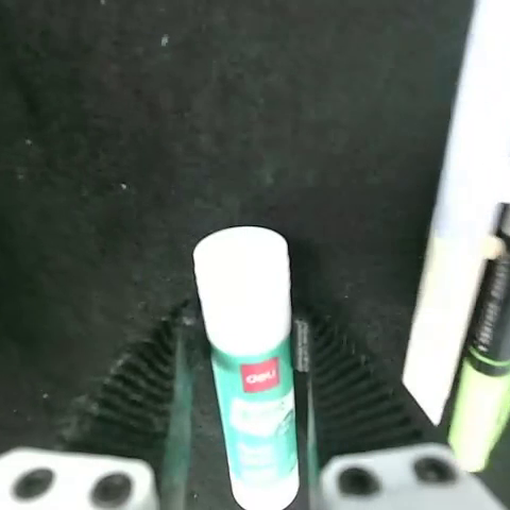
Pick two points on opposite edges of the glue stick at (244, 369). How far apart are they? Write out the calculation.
True size ≈ 2.0 cm
Edges: (213, 372), (291, 365)
Apparent size = √((291 - 213)² + (372 - 365)²) = 78 px
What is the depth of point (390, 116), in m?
0.101
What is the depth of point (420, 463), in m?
0.079
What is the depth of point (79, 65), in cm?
10.0
